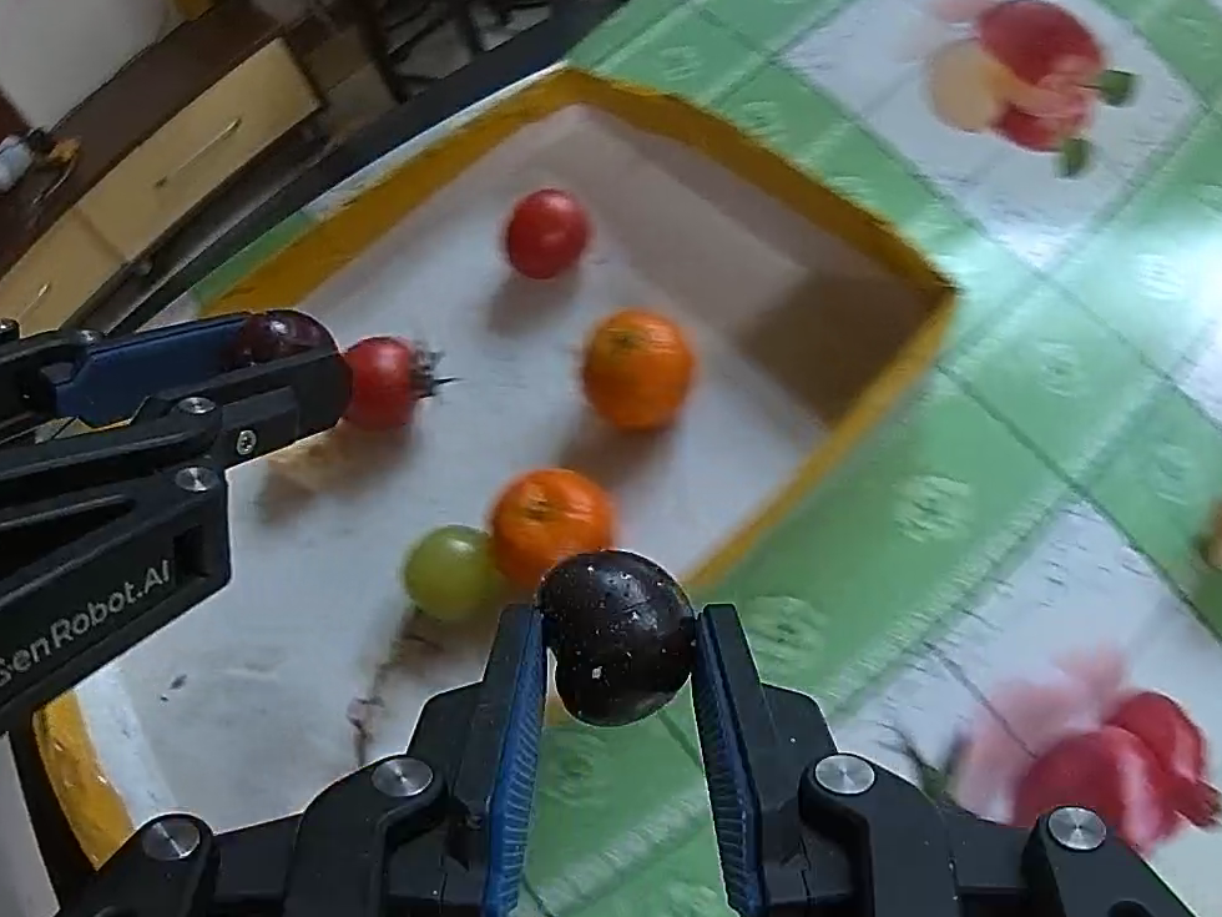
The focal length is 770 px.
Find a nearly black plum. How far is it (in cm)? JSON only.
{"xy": [614, 609], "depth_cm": 11.5}
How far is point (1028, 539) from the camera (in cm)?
19.9
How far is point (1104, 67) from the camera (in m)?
0.248
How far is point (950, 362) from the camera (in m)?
0.232
